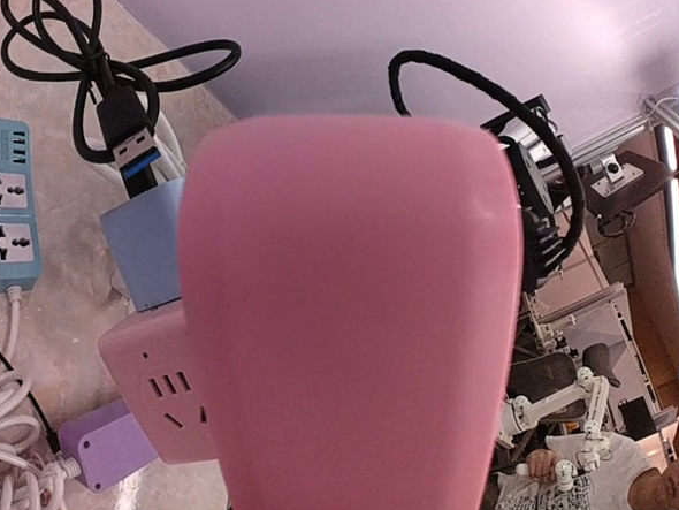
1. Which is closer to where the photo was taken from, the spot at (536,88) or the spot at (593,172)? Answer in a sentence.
Out of the spot at (536,88) and the spot at (593,172), closest to the camera is the spot at (536,88).
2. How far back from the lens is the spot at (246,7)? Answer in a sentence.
In this image, the depth of the spot at (246,7) is roughly 60.7 cm.
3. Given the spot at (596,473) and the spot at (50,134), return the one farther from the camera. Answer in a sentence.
Ranking the spot at (596,473) and the spot at (50,134) by depth, the farther comes out as the spot at (596,473).
